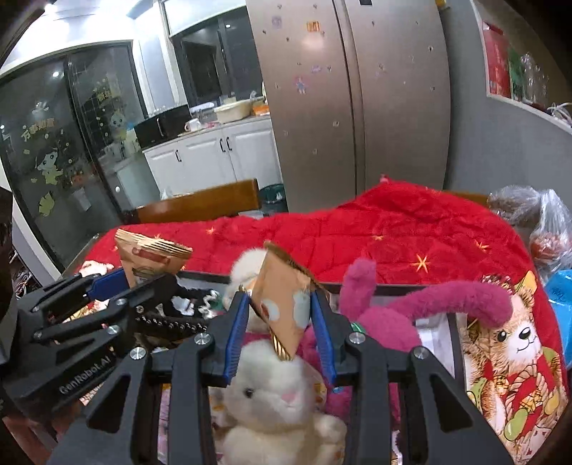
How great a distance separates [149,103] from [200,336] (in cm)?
245.4

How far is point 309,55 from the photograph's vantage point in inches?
27.43

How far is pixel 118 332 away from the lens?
75mm

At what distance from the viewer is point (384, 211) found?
1.027 feet

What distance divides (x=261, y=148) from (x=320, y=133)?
0.637 metres

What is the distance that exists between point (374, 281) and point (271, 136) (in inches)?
56.91

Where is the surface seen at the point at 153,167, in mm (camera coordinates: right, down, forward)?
(-1174, -664, 1726)

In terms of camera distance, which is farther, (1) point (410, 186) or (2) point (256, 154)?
(2) point (256, 154)

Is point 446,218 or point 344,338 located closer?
point 344,338

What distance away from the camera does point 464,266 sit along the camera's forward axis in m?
0.202

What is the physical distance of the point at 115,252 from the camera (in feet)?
1.268

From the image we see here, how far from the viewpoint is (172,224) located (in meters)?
0.423

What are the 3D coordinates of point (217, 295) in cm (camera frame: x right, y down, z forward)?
(-6.7, 6.0, 22.5)

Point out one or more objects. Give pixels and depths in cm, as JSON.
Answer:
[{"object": "white plush rabbit", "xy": [275, 397], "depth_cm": 8.4}, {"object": "pink plush toy", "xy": [429, 304], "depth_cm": 14.2}]

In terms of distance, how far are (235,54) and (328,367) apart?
212.2cm

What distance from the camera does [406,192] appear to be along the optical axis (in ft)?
0.988

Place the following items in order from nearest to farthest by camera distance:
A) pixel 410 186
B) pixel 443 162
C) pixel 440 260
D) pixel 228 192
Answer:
pixel 440 260
pixel 410 186
pixel 228 192
pixel 443 162

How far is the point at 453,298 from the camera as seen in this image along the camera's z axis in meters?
0.136
